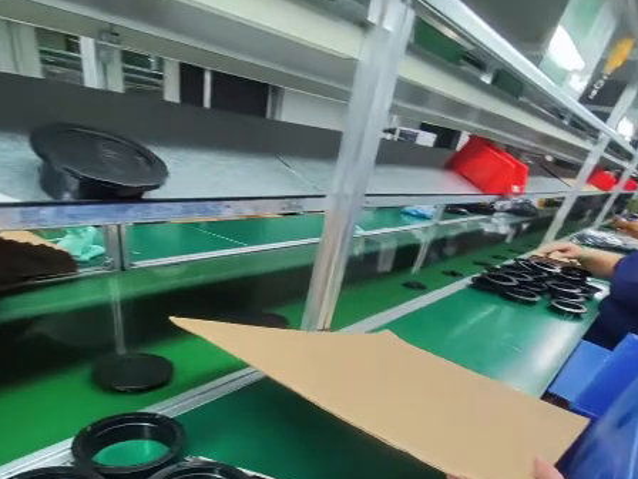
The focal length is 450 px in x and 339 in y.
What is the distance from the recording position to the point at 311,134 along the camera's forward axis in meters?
1.06

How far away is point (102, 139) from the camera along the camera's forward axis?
51.2 cm

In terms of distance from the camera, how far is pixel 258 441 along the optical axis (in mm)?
569

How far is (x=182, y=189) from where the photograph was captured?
0.66 metres

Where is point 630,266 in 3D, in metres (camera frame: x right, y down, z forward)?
(1.047, 0.121, 1.524)

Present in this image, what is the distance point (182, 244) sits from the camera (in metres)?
3.92

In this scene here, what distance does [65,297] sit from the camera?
110.9cm

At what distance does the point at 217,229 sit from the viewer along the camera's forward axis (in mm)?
4126

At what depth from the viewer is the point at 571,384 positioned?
994mm

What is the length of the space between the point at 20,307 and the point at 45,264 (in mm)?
141

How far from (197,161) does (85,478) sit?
54.5 centimetres

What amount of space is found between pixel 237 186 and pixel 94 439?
0.49 meters

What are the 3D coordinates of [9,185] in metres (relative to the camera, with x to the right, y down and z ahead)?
(-0.286, -0.059, 0.468)

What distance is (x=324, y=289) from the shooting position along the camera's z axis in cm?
79.1

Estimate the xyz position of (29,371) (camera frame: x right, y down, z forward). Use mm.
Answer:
(-858, 508, 1282)
